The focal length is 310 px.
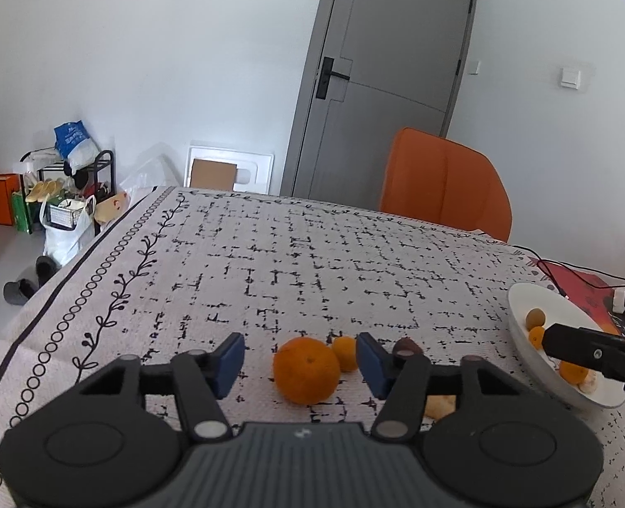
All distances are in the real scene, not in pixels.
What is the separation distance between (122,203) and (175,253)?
57.99 inches

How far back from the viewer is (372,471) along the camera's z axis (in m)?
0.046

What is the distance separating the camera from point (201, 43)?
1267 millimetres

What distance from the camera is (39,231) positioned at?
4.638 ft

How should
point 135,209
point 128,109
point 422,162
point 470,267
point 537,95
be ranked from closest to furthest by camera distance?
point 135,209, point 470,267, point 422,162, point 537,95, point 128,109

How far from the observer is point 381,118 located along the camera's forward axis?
1.586 meters

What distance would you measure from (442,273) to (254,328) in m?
0.260

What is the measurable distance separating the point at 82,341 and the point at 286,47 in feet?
5.373

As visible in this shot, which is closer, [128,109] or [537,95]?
[537,95]

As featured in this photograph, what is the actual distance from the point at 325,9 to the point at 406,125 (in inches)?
31.65

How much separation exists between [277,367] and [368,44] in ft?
5.634

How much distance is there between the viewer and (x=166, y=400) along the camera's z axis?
0.511 feet

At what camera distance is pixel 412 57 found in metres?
1.417

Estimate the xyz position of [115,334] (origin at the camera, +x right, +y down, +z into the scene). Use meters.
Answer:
(-0.142, 0.057, 0.185)

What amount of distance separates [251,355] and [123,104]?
1782 millimetres

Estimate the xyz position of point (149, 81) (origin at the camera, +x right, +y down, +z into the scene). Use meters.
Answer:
(-0.873, -0.948, 1.318)

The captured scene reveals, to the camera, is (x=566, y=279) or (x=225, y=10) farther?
(x=225, y=10)

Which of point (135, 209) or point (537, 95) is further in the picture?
point (537, 95)

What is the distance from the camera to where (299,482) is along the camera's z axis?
0.043 metres

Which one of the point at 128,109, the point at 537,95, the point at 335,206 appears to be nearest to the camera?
the point at 335,206

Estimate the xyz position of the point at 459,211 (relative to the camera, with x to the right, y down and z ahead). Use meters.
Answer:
(0.436, -0.128, 0.837)

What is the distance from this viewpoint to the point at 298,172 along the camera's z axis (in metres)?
1.689

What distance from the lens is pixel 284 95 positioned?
1.481 meters
